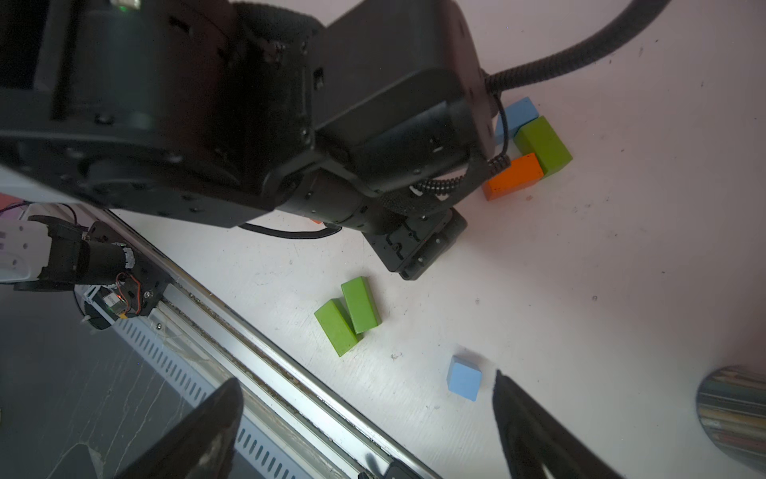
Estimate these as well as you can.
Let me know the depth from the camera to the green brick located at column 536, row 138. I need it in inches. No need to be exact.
Roughly 13 in.

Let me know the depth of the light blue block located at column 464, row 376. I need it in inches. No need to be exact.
Roughly 12 in.

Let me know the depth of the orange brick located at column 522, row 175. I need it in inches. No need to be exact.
Roughly 13 in.

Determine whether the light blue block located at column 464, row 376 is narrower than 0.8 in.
No.

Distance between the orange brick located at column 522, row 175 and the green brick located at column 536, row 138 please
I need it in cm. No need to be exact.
It comes to 5 cm.

